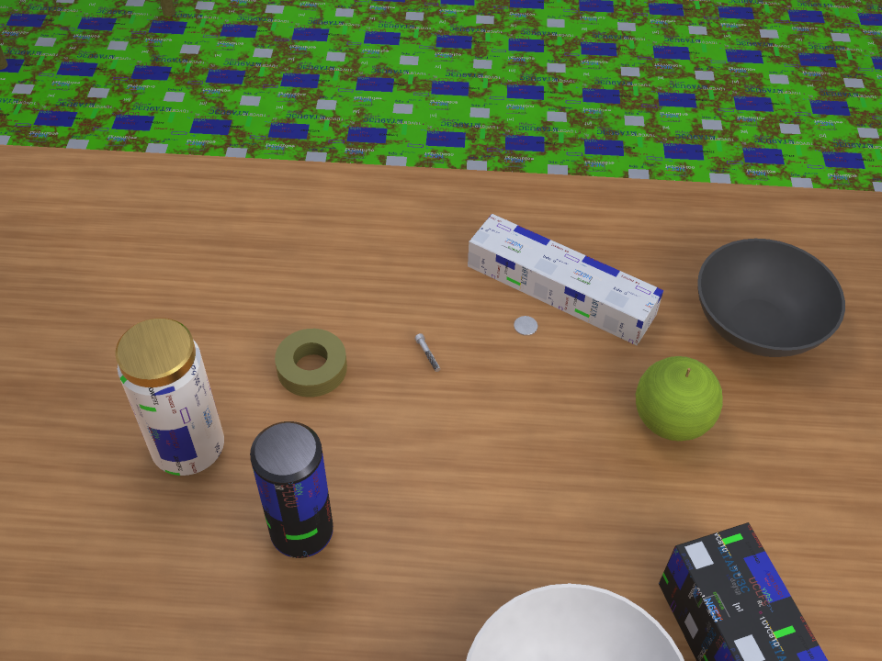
Question: Estimate the camera's range to the box at column 564, row 278. Use inches. Round it. Digits only.
Answer: 39

Question: Estimate the camera's range to point column 501, row 610. Use inches. Round it. Digits only.
Answer: 31

Question: Estimate the camera's range to point column 526, row 117. Use inches. Round it. Digits only.
Answer: 83

Question: Estimate the camera's range to the coin at column 525, row 325. Use inches. Round it. Digits only.
Answer: 39

Question: Estimate the camera's range to the bowl at column 770, row 297. Use inches. Round it. Digits only.
Answer: 40

Question: Estimate the camera's range to the jar at column 170, row 396. Use inches. Round it. Digits only.
Answer: 31

Question: Find the distance between point column 742, row 306 and the camera. Use inches. Round it. Digits only.
Answer: 40

